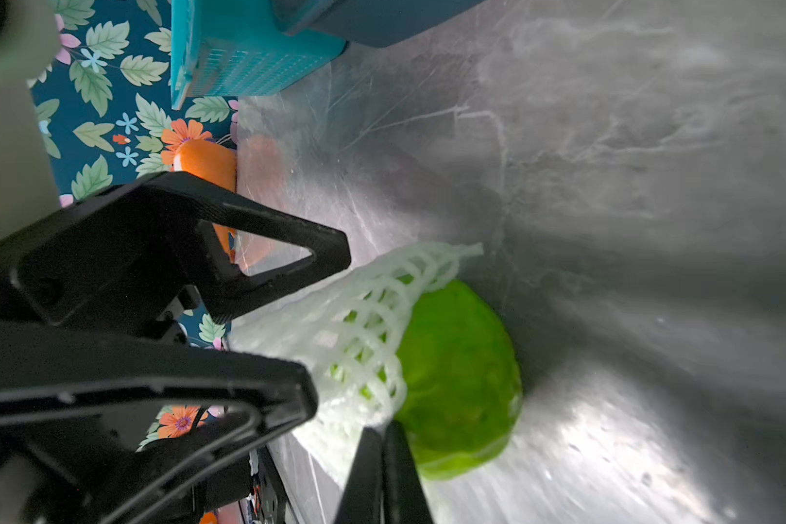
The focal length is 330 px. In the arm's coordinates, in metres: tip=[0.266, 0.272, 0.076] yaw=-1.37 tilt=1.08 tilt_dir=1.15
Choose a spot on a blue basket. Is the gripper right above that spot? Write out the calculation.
Blue basket: pixel (234, 56)
Spot straight below the gripper: (406, 430)
Offset right in the image ≈ -0.148 m
Offset up in the image ≈ 0.185 m
Image right, in the arm's axes = (cos(yaw), sin(yaw)) = (cos(-1.37), sin(-1.37)) = (0.199, -0.980)
Image up, in the arm's axes = (-sin(yaw), cos(yaw)) = (0.980, 0.199)
Move = offset right × image right + offset up × image up = -0.148 × (0.199, -0.980) + 0.185 × (0.980, 0.199) = (0.152, 0.182) m
Target = tip + move = (0.266, 0.272) + (0.152, 0.182) = (0.418, 0.454) m
Distance to move = √(0.152² + 0.182²) = 0.237 m
Lined up (within 0.02 m)? 0.237 ≥ 0.02, so no
